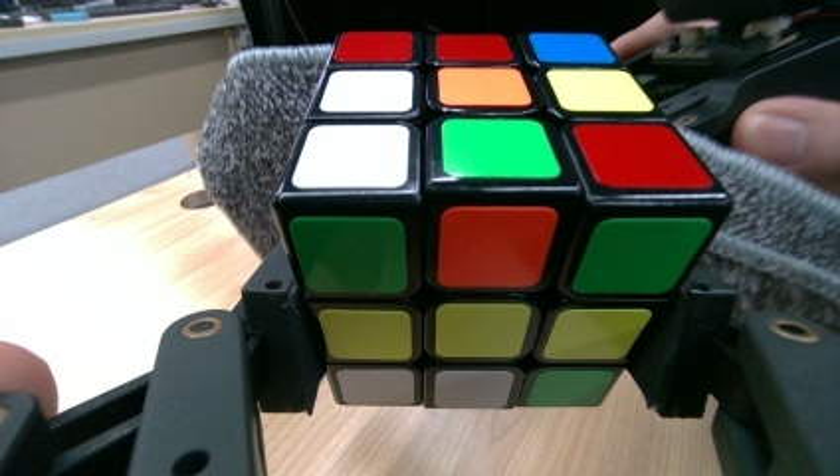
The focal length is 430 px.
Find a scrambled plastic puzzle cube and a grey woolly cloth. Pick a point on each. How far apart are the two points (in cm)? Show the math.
Scrambled plastic puzzle cube: pixel (502, 207), depth ~ 6.2 cm
Grey woolly cloth: pixel (773, 250), depth ~ 11.1 cm
Gap across the image ~ 8.1 cm
Depth gap = 11.1 - 6.2 = 4.9 cm
Distance = sqrt(gap across the image**2 + depth gap**2) = sqrt(8.1**2 + 4.9**2) = 9.5 cm
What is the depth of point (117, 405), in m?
0.067
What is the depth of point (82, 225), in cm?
43.2
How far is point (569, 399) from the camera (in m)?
0.098
